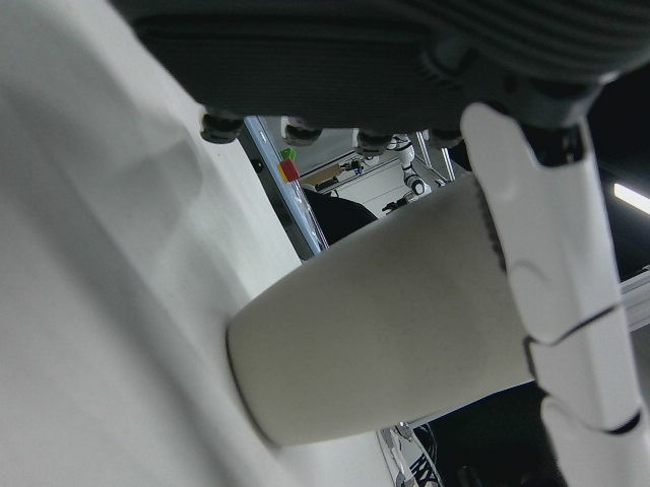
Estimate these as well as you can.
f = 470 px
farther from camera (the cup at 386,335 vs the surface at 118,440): cup at 386,335
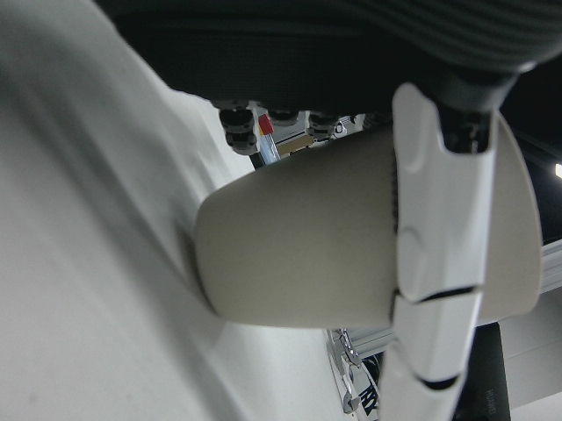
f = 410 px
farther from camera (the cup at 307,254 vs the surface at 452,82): cup at 307,254
